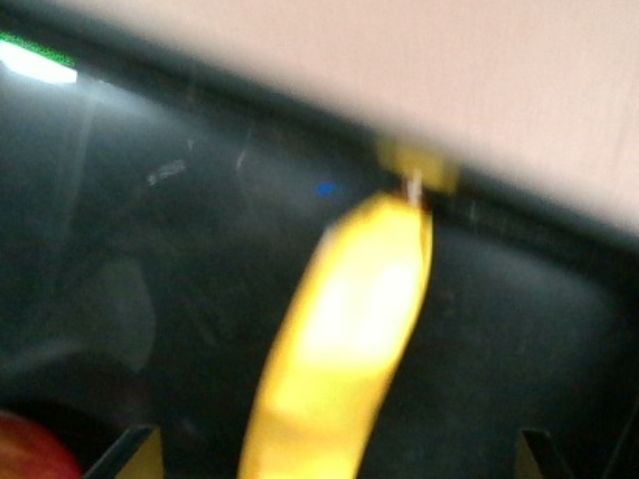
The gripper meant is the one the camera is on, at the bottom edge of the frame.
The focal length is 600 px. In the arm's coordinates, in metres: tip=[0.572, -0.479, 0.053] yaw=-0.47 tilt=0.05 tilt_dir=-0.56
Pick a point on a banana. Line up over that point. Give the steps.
Banana: at (333, 384)
Going straight down, the gripper lands at: (339, 434)
Gap right in the image ~ -0.001 m
Gap up in the image ~ 0.016 m
Image right, in the arm's axes = (cos(yaw), sin(yaw)) = (cos(-0.47), sin(-0.47)) = (0.892, -0.453)
Image up, in the arm's axes = (-sin(yaw), cos(yaw)) = (0.453, 0.892)
Move = gap right * image right + gap up * image up = -0.001 * (0.892, -0.453) + 0.016 * (0.453, 0.892) = (0.006, 0.015) m
Goal = tip + move = (0.572, -0.479) + (0.006, 0.015) = (0.578, -0.464) m
Distance to move = sqrt(0.006**2 + 0.015**2) = 0.016 m
Lined up before the move (within 0.02 m)? 0.016 < 0.02, so yes
